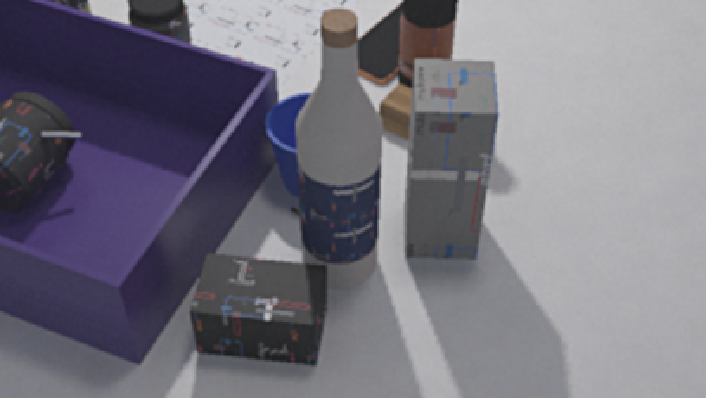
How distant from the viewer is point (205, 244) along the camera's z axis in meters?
1.031

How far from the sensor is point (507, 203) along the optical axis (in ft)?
3.646

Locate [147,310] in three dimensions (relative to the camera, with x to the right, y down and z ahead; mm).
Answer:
(-185, 101, 952)

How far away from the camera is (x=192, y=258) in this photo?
1.013m

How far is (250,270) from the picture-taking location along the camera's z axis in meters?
0.964

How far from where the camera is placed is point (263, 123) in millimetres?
1080

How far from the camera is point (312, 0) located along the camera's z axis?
133.8 centimetres

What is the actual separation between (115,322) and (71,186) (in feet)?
0.787

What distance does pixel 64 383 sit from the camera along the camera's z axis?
95.9cm

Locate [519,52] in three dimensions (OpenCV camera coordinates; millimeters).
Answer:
(202, -176, 1275)

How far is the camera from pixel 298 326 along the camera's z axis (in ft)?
3.043

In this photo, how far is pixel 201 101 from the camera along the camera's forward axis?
44.88 inches

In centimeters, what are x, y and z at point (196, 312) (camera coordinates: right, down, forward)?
(-13.9, 10.1, 93.3)
